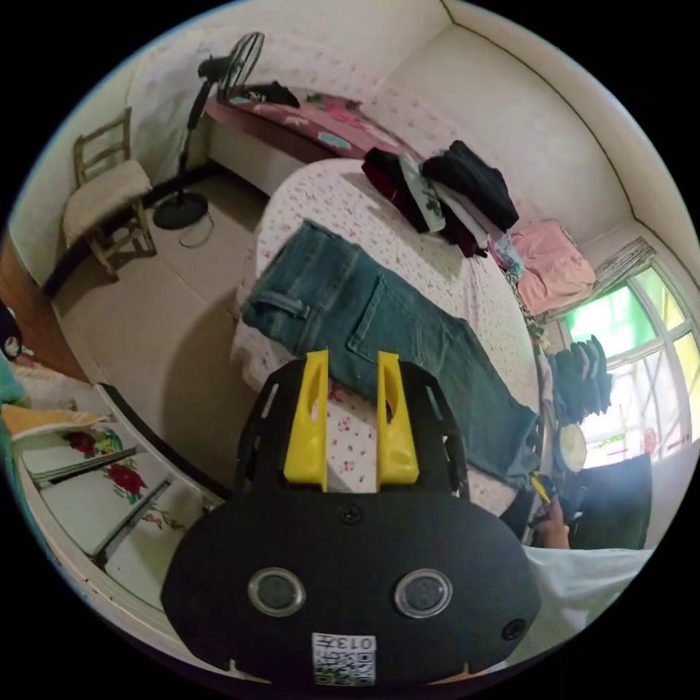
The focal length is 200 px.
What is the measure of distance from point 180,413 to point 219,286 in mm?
696

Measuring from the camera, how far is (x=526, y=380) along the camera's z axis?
0.73 meters

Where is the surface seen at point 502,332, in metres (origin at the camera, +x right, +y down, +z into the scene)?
(0.586, -0.091, 0.681)

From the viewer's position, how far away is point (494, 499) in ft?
1.31

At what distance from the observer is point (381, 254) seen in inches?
16.03

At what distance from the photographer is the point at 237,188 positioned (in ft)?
3.76

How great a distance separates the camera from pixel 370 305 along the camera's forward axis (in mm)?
283

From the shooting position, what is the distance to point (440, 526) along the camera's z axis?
42 mm

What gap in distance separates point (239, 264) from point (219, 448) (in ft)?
3.31

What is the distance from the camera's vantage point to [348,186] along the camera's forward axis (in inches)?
17.47

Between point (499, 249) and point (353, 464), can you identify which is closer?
point (353, 464)

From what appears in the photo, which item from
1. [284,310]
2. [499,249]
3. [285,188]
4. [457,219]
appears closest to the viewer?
[284,310]

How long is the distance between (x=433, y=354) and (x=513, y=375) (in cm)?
53.4

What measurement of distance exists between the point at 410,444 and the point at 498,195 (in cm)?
66.5

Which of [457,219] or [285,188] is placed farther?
[457,219]

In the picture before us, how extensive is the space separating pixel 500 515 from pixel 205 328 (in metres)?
1.44

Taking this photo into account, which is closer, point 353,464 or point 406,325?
point 353,464

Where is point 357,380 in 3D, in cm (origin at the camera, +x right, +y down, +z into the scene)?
(0.5, 3.2, 25.9)

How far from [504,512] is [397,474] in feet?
2.43

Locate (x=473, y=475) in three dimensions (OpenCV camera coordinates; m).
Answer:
(0.269, 0.270, 0.368)

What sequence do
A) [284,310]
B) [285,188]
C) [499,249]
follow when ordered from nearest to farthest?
[284,310] < [285,188] < [499,249]

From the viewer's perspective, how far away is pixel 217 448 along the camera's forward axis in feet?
2.58

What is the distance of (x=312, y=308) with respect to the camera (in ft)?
0.80
